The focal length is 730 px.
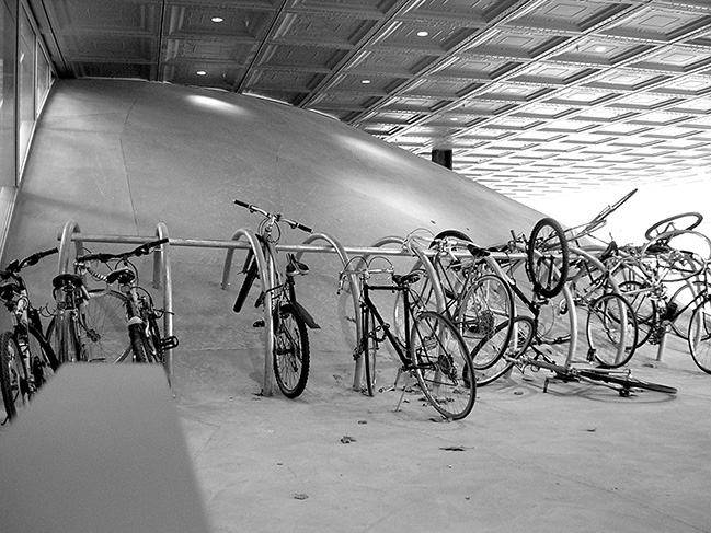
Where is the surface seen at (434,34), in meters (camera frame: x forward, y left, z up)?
(10.27, -1.10, 3.25)

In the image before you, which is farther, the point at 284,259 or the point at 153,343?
the point at 284,259

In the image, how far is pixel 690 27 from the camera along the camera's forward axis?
390 inches

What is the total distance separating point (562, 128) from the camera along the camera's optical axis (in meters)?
16.5

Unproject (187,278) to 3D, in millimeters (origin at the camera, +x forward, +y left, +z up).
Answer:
(6904, 1577, -113)

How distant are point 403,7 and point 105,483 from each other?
9.23 metres

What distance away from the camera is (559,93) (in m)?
13.3

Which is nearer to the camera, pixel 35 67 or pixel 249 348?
pixel 249 348

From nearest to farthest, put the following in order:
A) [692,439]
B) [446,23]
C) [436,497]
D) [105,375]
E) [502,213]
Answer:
[105,375]
[436,497]
[692,439]
[446,23]
[502,213]

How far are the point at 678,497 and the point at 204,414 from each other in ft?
9.43

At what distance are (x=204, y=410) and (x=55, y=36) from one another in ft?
24.0

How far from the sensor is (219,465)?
3688mm

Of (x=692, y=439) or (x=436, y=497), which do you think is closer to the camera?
(x=436, y=497)

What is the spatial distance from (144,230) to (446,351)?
407cm

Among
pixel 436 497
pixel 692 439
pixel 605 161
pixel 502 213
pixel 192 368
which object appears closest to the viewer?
pixel 436 497

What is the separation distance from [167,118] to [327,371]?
20.9 ft

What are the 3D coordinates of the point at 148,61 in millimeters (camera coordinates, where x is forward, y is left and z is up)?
(11502, 3246, 3212)

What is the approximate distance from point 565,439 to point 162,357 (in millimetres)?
2642

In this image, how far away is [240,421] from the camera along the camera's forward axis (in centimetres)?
462

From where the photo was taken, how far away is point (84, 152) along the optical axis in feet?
30.6

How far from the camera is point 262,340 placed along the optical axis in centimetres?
627

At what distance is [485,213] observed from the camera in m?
11.6

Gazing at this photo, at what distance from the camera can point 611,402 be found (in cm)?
546
